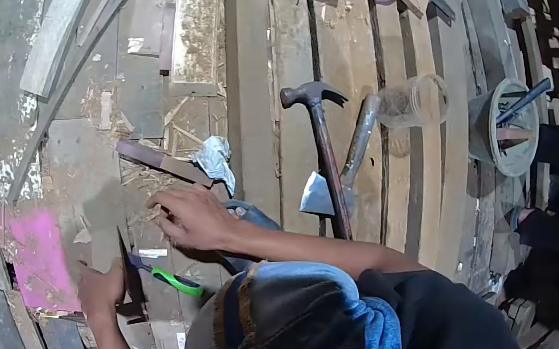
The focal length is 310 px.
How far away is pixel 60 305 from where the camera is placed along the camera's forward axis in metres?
0.591

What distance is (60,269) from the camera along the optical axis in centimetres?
58.5

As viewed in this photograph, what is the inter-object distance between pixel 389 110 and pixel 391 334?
0.517 meters

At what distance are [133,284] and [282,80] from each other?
0.569 meters

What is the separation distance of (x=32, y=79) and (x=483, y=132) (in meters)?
1.163

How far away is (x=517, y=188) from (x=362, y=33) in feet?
2.628

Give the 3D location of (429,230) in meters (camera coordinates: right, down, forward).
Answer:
(0.390, 0.156, 0.721)

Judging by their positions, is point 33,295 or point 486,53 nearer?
point 33,295

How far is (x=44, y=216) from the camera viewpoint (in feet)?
1.836

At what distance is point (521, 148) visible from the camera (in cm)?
76.0

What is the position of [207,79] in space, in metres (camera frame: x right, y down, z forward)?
(-0.151, -0.198, 0.608)

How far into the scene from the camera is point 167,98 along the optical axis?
61.2 centimetres

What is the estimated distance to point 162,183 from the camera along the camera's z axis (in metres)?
0.625

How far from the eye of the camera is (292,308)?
0.159 m

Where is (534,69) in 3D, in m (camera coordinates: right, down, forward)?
(1.041, -0.364, 0.853)

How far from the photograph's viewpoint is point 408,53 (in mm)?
664

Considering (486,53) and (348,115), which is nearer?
(348,115)

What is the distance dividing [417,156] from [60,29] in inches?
34.52

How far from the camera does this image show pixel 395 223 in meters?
0.672

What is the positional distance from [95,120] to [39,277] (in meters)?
0.443
